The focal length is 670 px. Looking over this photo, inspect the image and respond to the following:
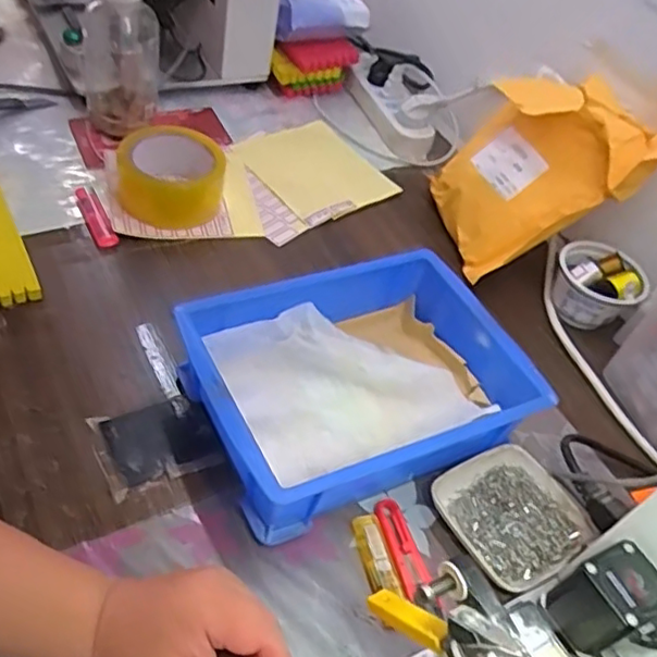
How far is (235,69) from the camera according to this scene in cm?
85.3

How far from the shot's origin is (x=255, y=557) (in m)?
0.449

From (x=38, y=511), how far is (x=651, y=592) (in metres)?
0.381

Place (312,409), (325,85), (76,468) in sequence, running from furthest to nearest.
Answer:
1. (325,85)
2. (312,409)
3. (76,468)

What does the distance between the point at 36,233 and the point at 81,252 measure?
57 millimetres

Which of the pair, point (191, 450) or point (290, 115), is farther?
point (290, 115)

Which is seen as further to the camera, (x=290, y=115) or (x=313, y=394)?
(x=290, y=115)

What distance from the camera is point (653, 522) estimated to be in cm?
38.7

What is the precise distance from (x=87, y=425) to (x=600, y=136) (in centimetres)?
51.8

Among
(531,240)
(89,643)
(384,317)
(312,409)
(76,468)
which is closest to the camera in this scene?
(89,643)

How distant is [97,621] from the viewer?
0.347m

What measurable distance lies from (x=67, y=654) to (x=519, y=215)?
0.553 metres

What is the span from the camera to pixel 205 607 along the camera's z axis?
1.092 ft

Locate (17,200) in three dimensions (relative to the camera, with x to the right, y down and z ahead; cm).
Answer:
(-32.2, -13.2, 68.3)

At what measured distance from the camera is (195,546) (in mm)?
449

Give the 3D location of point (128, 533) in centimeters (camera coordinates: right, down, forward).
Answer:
(-13.7, 14.1, 44.1)

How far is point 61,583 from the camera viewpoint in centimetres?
35.5

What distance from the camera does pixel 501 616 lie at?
1.047ft

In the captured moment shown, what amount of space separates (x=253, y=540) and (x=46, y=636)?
6.07 inches

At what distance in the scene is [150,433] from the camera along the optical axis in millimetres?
499

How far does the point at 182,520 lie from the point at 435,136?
1.902 feet

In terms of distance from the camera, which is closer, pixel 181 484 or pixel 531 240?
pixel 181 484

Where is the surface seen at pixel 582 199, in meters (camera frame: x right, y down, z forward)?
(0.236, -0.119, 0.661)
